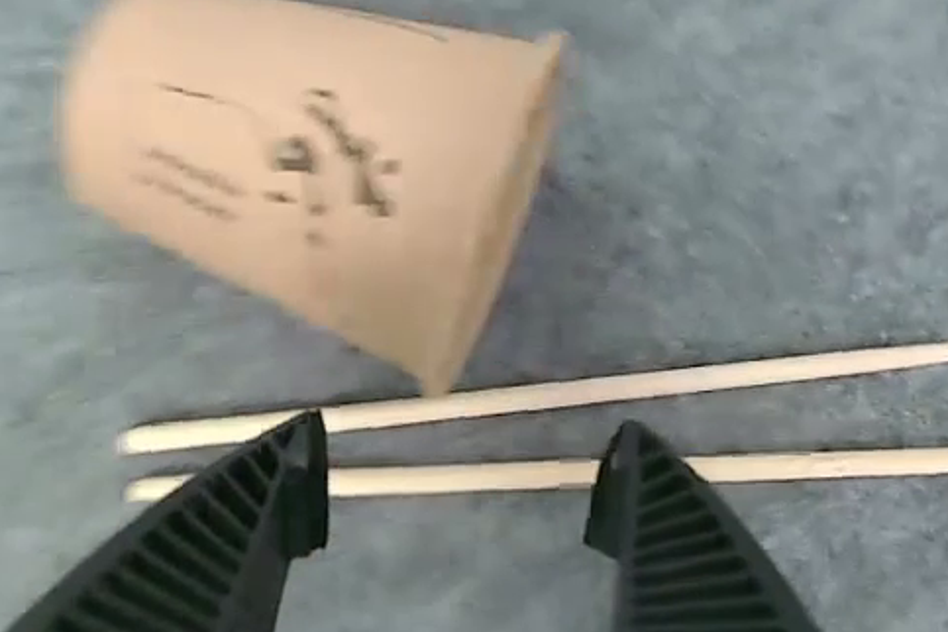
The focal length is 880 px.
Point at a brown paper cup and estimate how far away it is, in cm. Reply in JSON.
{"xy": [315, 171], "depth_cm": 16.4}
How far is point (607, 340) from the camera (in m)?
0.21
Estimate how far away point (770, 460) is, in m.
0.20
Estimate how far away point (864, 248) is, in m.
0.22
